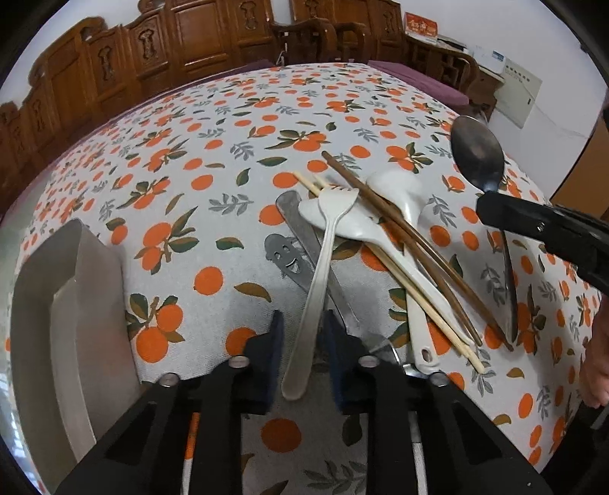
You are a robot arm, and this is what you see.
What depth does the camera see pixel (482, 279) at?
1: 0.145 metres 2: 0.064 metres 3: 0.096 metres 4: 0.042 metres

1

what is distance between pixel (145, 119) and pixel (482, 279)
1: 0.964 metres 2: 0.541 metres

2

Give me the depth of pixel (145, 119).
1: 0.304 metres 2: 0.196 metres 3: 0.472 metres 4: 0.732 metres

1

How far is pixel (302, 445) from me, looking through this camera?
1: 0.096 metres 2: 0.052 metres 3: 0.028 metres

1

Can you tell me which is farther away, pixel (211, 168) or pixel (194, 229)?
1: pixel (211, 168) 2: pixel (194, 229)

1

